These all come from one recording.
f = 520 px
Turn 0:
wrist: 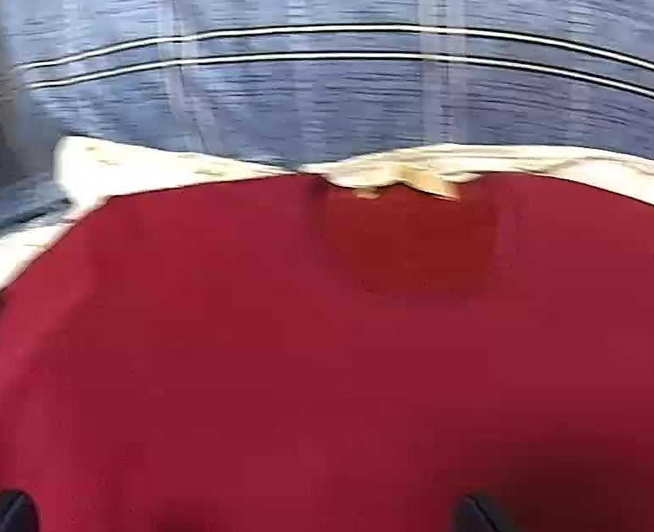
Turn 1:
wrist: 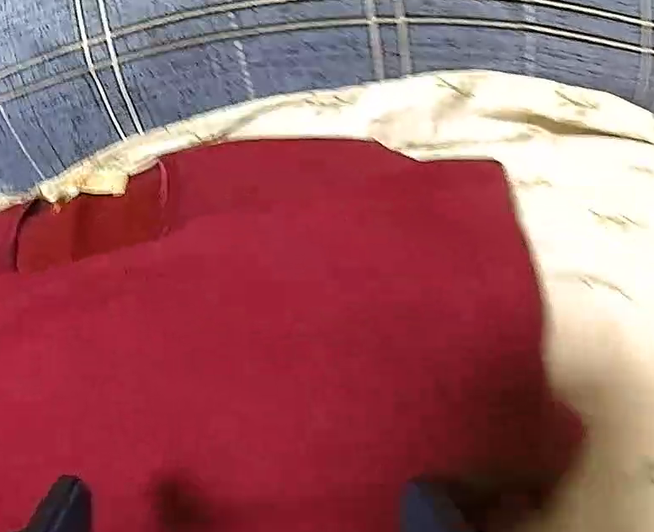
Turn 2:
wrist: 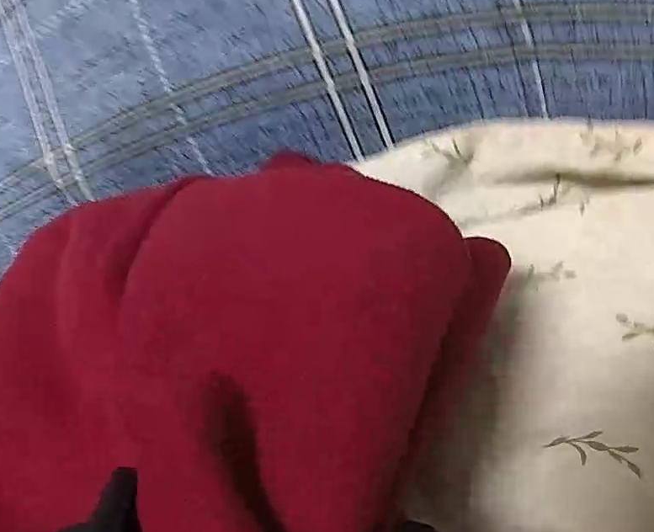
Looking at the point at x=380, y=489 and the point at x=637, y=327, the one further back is the point at x=637, y=327.
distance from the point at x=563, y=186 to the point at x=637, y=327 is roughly 8.0 cm
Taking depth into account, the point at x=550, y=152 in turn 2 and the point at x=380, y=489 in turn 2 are 16.4 cm apart.
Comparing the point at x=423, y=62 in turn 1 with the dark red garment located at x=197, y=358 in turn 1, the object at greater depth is the point at x=423, y=62 in turn 1.
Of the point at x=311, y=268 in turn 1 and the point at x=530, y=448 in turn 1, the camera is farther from the point at x=311, y=268 in turn 1.
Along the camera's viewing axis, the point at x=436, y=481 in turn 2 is 13.1 cm out.
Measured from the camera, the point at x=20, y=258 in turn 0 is 29.0 cm away.
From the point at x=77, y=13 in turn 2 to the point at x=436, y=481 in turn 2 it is 26.1 cm.
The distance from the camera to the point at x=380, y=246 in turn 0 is 23.3 cm.
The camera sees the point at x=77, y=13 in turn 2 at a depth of 22.1 cm.
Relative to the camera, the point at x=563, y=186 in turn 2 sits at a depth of 20.0 cm.
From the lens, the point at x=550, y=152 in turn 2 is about 19.9 cm away.
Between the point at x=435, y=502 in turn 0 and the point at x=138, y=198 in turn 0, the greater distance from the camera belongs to the point at x=138, y=198 in turn 0.
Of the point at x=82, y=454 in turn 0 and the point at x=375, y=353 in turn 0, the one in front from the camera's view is the point at x=82, y=454 in turn 0.
